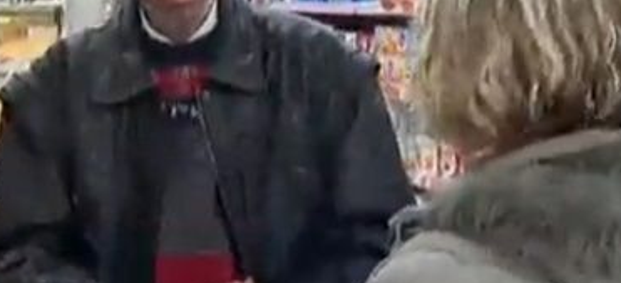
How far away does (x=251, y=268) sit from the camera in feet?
6.92

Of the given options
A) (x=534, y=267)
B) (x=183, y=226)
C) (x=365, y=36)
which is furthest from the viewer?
(x=365, y=36)

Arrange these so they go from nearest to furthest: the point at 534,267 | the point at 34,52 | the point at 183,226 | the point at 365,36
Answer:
the point at 534,267 < the point at 183,226 < the point at 365,36 < the point at 34,52

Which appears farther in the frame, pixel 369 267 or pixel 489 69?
pixel 369 267

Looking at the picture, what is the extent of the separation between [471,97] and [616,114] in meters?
0.14

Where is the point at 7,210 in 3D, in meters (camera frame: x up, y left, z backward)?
(-0.09, 0.42, -2.09)

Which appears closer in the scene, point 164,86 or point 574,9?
point 574,9

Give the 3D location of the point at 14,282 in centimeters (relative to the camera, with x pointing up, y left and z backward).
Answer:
(-19, 40, -208)

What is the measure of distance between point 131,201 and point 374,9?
330 centimetres

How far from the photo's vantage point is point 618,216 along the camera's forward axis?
4.34 ft

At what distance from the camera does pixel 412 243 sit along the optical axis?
1402 mm

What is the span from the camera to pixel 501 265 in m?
1.35

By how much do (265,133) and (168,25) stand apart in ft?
0.67

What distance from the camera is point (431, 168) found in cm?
480

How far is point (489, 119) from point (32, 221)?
0.92 meters

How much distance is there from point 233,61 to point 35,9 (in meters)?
14.4

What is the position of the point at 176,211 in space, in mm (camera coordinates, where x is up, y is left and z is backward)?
(-97, 185, -2093)

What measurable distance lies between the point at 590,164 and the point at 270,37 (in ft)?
2.94

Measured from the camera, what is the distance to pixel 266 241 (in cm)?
210

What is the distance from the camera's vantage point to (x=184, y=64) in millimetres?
2129

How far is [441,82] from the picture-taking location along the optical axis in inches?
54.9

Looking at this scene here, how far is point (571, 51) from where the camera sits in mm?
1356

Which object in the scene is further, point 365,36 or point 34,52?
point 34,52
